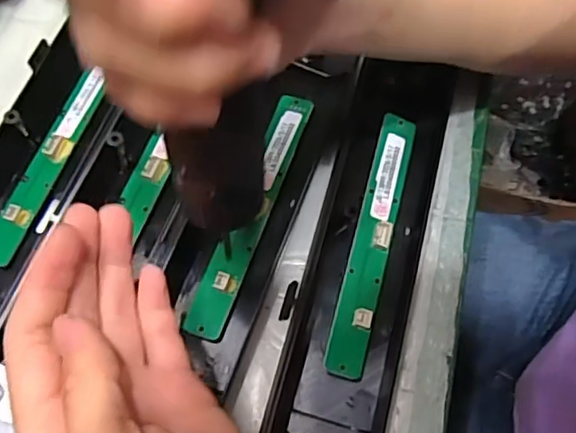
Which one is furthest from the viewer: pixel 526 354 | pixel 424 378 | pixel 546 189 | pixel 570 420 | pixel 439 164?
pixel 546 189

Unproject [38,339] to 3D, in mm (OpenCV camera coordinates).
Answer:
(-85, 42, 198)

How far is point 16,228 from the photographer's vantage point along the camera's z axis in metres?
0.302

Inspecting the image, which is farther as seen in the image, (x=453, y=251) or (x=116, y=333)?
(x=453, y=251)

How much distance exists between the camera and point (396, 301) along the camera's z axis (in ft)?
0.932

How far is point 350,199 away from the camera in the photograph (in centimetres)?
30.1

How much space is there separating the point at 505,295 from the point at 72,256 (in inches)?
14.04

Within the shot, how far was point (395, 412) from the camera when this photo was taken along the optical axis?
26.9 cm

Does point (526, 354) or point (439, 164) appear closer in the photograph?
point (439, 164)

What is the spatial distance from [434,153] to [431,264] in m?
0.062

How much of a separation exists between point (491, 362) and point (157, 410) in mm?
326

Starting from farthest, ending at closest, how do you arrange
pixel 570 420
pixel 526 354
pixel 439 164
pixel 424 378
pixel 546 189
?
pixel 546 189 → pixel 526 354 → pixel 570 420 → pixel 439 164 → pixel 424 378

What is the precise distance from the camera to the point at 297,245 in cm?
30.1

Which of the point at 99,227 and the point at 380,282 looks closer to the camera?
the point at 99,227

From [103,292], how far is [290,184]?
11.7 cm

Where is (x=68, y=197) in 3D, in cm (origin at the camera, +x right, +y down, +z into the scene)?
(-10.9, -0.9, 28.9)

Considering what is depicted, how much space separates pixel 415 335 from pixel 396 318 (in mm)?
12

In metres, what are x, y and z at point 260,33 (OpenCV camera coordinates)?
(-0.007, -0.045, 0.144)

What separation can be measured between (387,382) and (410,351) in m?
0.019

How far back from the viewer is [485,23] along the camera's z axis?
0.257 m

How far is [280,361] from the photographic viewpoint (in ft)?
0.901

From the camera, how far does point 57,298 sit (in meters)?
0.206

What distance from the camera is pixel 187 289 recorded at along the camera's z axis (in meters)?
0.299
